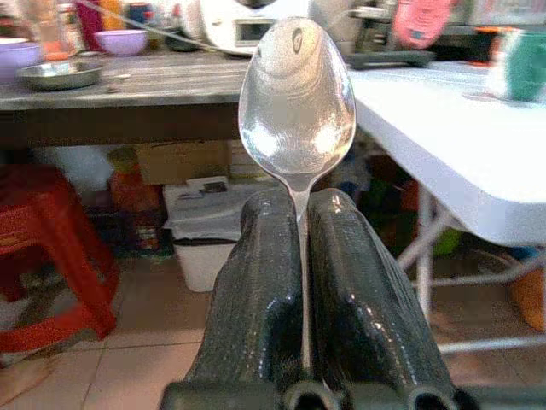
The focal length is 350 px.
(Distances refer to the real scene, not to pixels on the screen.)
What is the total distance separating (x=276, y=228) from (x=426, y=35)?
988mm

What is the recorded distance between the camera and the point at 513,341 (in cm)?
92.1

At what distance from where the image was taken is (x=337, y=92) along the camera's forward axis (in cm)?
11.6

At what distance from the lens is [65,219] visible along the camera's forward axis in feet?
2.884

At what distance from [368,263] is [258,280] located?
20 mm

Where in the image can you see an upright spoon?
(295,102)

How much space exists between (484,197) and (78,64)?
0.794m

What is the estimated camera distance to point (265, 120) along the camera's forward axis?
4.49 inches

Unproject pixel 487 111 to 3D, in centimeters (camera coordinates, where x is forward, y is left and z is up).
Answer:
(49.8, -31.2, 12.8)

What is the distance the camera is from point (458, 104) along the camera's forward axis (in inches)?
20.99

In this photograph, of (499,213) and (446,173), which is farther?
(446,173)

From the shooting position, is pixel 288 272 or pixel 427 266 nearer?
pixel 288 272

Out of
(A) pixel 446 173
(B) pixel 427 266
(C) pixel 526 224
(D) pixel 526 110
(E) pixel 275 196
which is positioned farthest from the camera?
(B) pixel 427 266

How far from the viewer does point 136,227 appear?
1.297 metres

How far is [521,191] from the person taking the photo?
11.25 inches

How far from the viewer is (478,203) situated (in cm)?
31.0

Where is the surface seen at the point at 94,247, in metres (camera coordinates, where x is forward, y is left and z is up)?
(1.069, 0.547, -0.146)

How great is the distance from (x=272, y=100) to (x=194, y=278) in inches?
43.64
